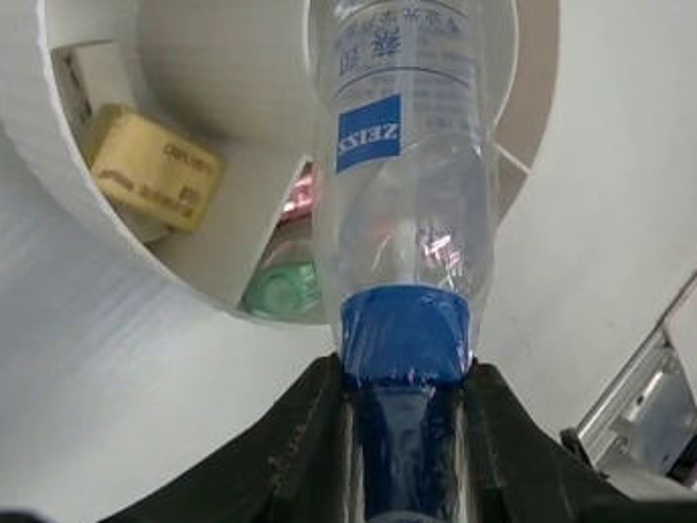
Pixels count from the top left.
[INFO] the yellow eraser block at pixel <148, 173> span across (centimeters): 2.2
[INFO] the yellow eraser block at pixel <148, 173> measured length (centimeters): 3.3
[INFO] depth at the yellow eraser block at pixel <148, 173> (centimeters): 20.3
